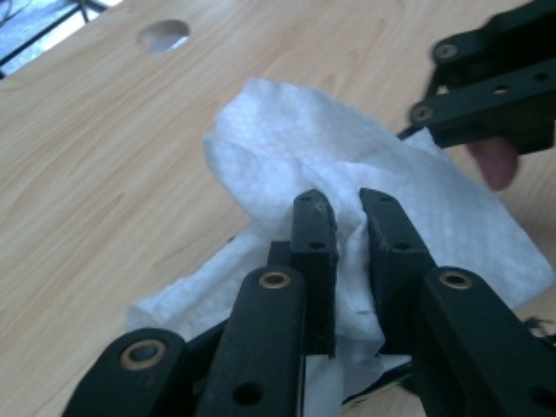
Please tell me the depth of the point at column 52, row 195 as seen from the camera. 265 millimeters
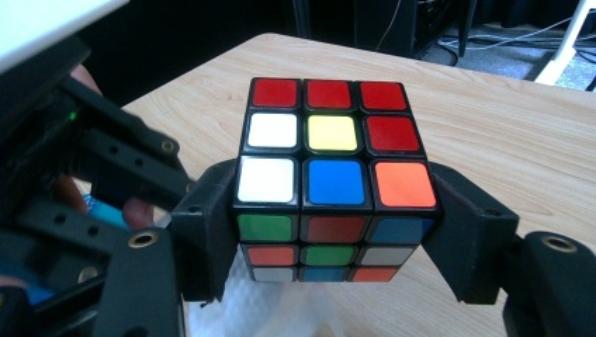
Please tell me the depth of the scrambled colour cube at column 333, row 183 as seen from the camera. 76 millimeters
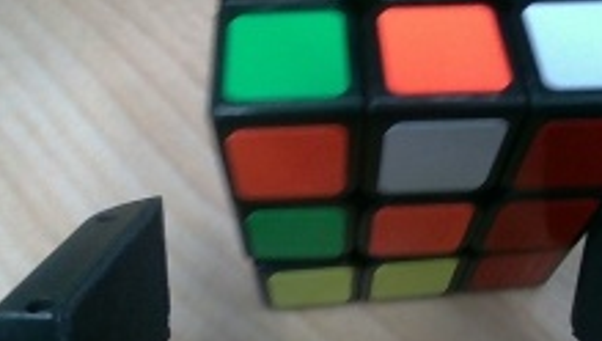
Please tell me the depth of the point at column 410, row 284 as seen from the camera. 107 millimeters
